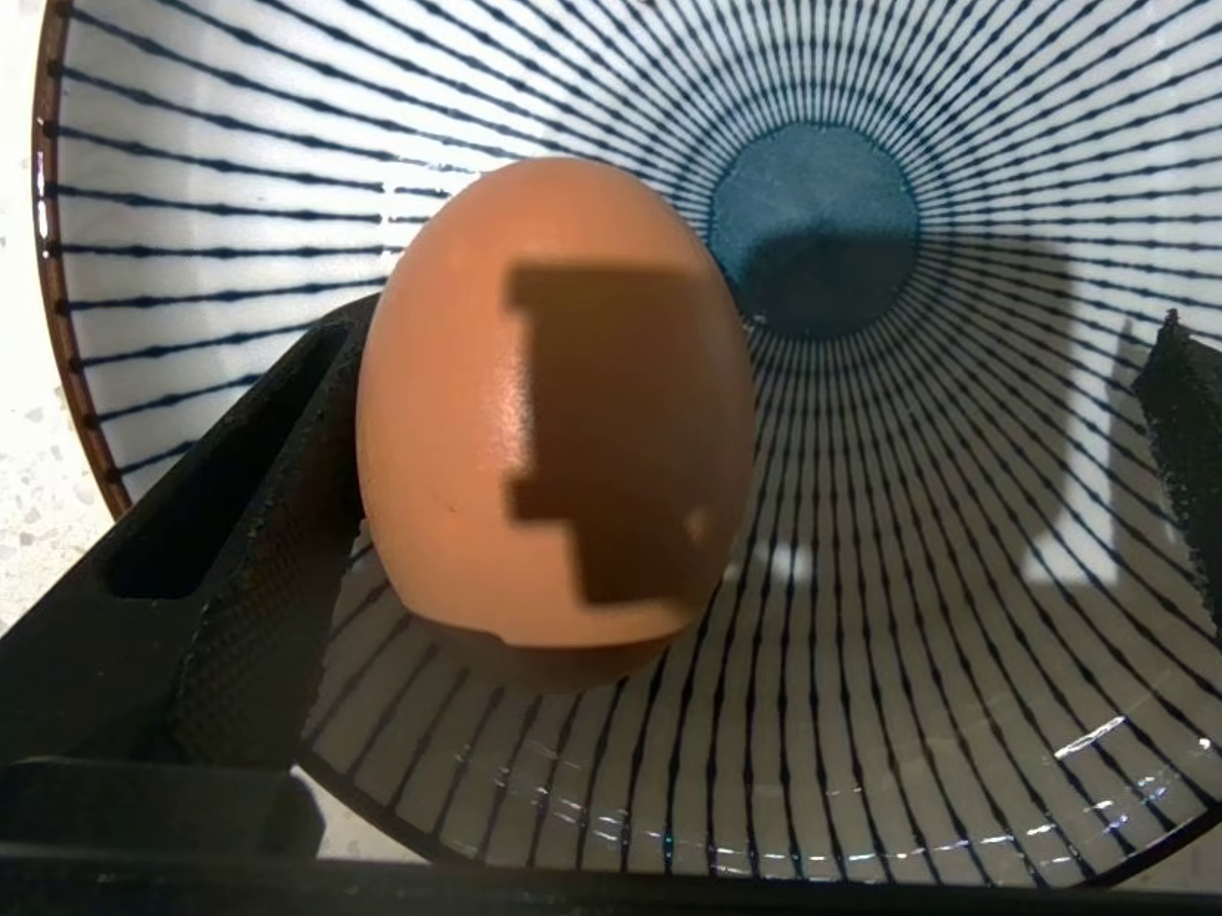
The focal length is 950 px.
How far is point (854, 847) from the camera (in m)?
0.12
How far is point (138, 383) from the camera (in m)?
0.11
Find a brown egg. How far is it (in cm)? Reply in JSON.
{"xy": [554, 407], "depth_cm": 8.6}
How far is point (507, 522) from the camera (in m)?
0.09
